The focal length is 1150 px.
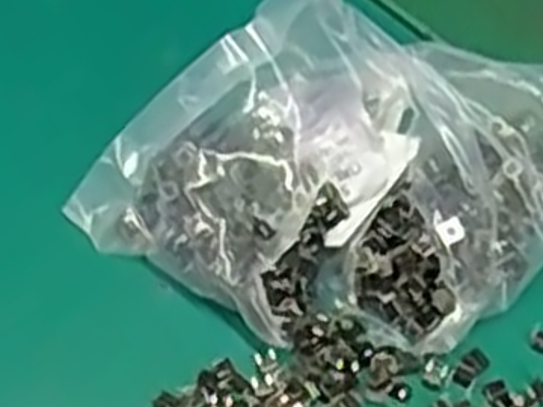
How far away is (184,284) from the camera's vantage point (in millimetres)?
356

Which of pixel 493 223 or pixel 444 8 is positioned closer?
pixel 493 223

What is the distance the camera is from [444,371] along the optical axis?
34.9 centimetres

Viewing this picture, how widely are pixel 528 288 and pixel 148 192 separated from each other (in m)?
0.124

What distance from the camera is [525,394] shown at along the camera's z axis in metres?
0.345

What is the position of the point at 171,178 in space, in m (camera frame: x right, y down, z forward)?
(-0.032, -0.008, 0.362)

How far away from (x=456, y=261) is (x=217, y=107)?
8.7cm

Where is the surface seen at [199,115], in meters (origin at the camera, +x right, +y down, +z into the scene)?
(-0.022, -0.027, 0.358)

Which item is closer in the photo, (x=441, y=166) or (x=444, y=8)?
(x=441, y=166)

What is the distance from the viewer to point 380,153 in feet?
1.200

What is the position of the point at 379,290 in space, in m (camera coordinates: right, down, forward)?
(0.033, 0.027, 0.355)

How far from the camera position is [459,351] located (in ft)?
1.155

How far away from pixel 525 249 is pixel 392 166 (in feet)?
0.161

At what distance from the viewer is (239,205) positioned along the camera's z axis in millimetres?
354

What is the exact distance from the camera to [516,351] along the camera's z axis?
1.164 ft

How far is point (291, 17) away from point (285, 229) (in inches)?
2.41

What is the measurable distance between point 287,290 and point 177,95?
70 millimetres

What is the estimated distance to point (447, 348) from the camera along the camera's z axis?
349 mm

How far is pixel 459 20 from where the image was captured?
1.423 feet

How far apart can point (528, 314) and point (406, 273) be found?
41 mm

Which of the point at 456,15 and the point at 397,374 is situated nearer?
the point at 397,374
